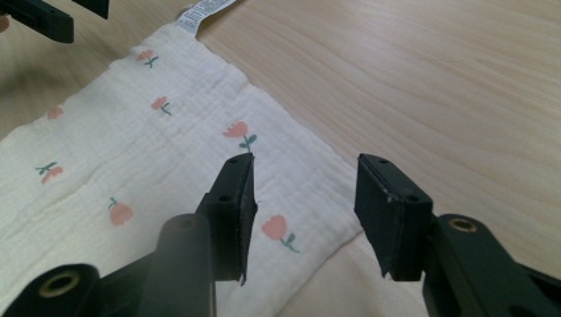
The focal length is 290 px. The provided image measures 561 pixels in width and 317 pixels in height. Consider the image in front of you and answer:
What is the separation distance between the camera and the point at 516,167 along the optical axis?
0.510ft

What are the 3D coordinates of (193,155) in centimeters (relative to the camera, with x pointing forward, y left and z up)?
(20.4, 6.1, 0.3)

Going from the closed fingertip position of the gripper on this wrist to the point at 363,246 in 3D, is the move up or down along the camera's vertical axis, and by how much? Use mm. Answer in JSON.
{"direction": "down", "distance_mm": 38}

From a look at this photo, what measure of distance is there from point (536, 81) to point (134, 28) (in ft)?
1.182

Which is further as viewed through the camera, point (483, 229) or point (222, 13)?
point (222, 13)

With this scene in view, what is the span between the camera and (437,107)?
0.185 meters

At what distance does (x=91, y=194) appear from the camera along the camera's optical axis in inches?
8.03

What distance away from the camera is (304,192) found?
0.173 meters

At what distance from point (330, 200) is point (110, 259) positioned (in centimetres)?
13.9

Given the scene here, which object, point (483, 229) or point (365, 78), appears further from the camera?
point (365, 78)

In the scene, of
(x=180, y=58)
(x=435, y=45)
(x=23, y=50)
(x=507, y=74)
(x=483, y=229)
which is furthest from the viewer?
(x=23, y=50)

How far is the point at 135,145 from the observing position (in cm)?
21.9

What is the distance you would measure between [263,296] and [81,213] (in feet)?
0.467

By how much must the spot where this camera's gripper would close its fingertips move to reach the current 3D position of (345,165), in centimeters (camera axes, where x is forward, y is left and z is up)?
(6.4, -3.2, 0.4)

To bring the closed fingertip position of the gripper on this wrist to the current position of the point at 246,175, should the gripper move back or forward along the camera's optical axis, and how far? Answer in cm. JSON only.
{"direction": "back", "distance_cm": 2.3}

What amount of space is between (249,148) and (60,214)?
142 mm

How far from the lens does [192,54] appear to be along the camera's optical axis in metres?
0.266

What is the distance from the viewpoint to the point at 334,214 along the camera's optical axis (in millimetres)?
162

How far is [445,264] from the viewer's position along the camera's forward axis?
6.2cm

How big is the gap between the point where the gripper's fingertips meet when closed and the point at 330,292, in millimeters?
68

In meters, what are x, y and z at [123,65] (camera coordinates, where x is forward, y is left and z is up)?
(0.280, 0.152, 0.092)

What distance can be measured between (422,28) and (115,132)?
0.849 ft

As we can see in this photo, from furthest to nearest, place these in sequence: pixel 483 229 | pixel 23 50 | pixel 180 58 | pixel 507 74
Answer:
pixel 23 50 → pixel 180 58 → pixel 507 74 → pixel 483 229

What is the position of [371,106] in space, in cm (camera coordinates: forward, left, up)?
(19.6, -6.3, 3.6)

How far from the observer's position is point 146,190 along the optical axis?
0.644 feet

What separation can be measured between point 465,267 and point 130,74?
11.64 inches
